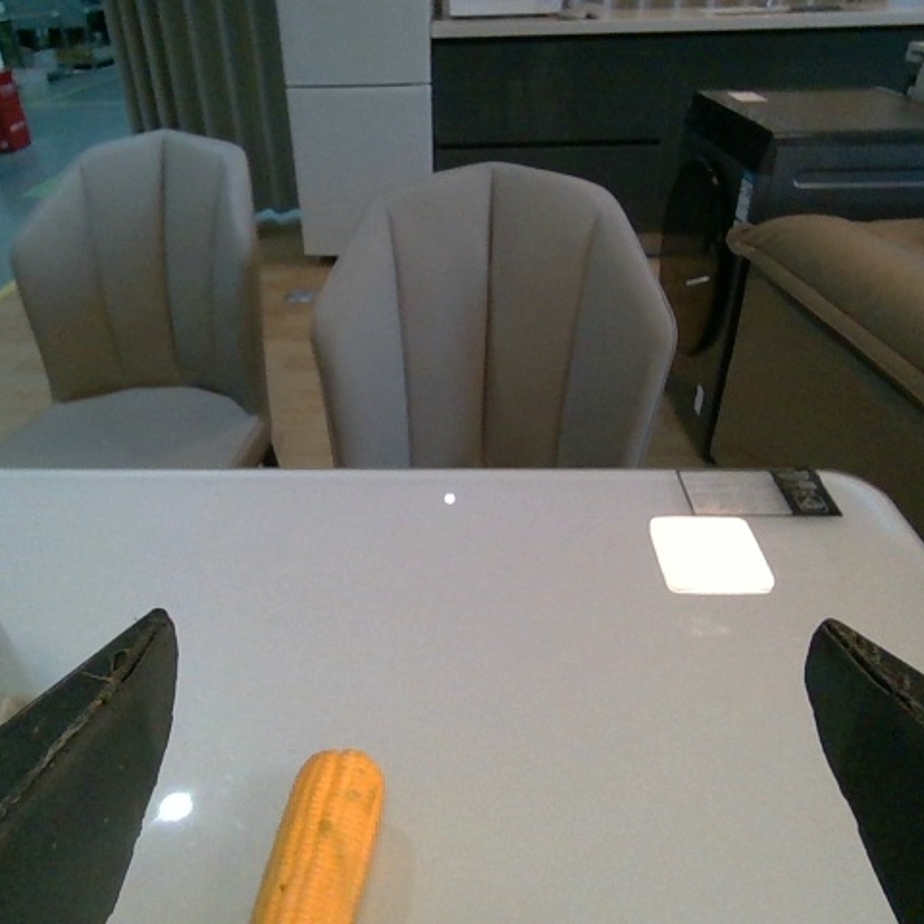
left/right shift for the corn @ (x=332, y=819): Left: 57 mm
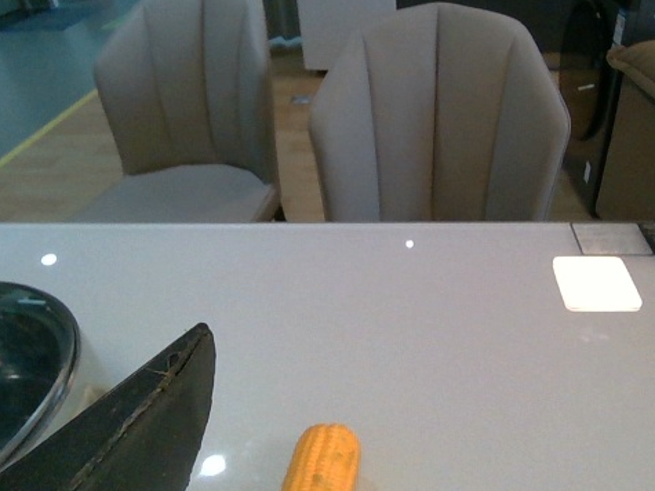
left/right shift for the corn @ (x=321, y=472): Left: 60 mm
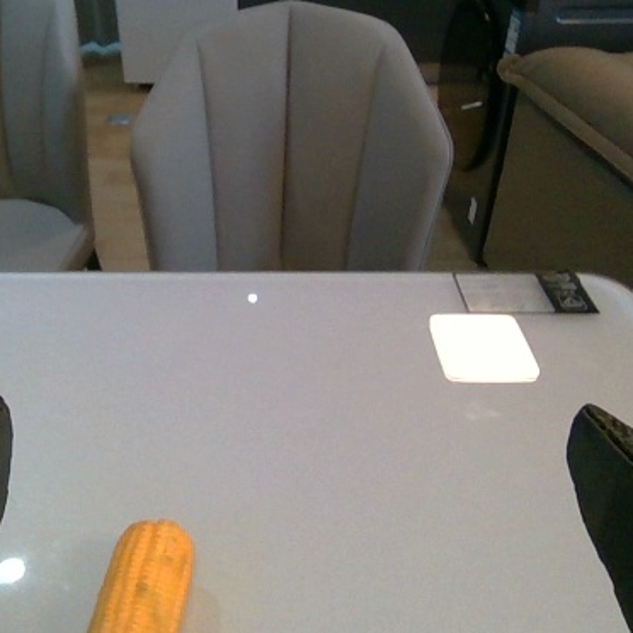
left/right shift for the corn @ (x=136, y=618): Left: 61 mm
